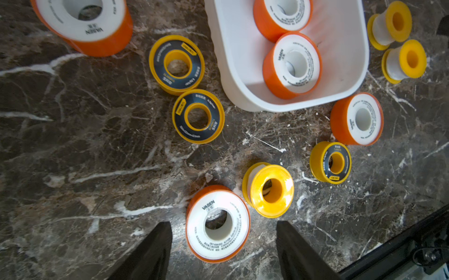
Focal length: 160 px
fingers to the orange spool at pixel (281, 16) how far
Give it in centimeters. 22.2 cm
How should I move — left/right, up/down — so the gripper aims at the white storage box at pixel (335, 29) (centimeters)? right: 13.5 cm and up: 11.3 cm
In this picture, how far from the camera is the white storage box (centimeters)? 18.7 cm
